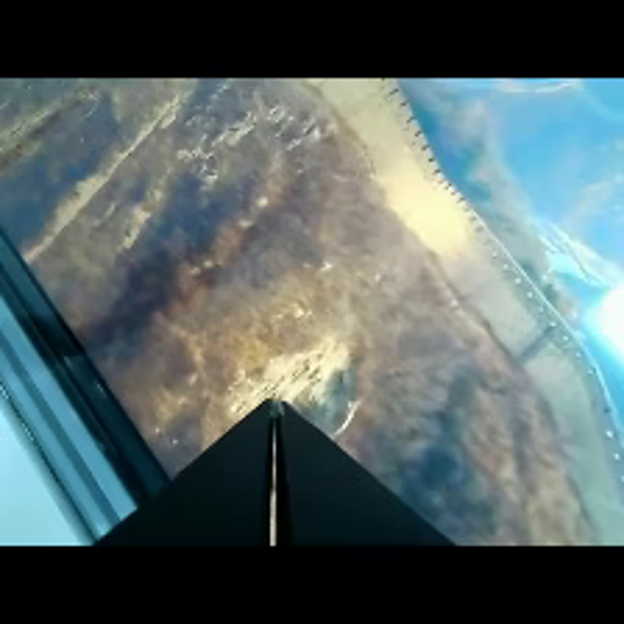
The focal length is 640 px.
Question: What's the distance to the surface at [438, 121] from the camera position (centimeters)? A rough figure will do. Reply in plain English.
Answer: Along the camera's viewing axis, the surface at [438, 121] is 47 cm out.

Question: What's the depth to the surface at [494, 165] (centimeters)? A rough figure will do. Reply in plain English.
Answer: In camera coordinates, the surface at [494, 165] has a depth of 45 cm.

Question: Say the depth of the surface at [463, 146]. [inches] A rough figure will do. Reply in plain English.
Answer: The surface at [463, 146] is at a depth of 18 in.

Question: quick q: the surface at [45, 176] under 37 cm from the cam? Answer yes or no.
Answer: no

